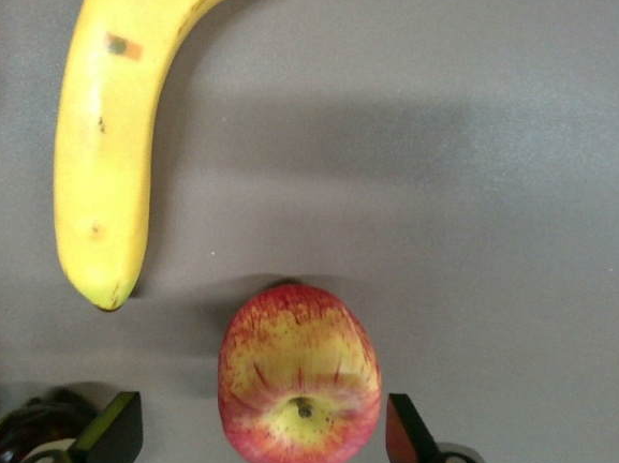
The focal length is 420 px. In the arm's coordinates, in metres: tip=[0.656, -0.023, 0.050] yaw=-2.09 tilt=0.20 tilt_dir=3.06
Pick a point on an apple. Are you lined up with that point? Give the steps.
Apple: pixel (299, 394)
Spot straight below the gripper: (263, 415)
Gap right in the image ~ 0.014 m
Gap up in the image ~ 0.015 m
Image right, in the arm's axes = (cos(yaw), sin(yaw)) = (cos(-2.09), sin(-2.09)) = (-0.496, -0.868)
Image up, in the arm's axes = (-sin(yaw), cos(yaw)) = (0.868, -0.496)
Move = gap right * image right + gap up * image up = 0.014 * (-0.496, -0.868) + 0.015 * (0.868, -0.496) = (0.006, -0.020) m
Goal = tip + move = (0.656, -0.023) + (0.006, -0.020) = (0.662, -0.043) m
Distance to move = sqrt(0.006**2 + (-0.020)**2) = 0.021 m
Lined up (within 0.02 m)? 0.021 >= 0.02, so no
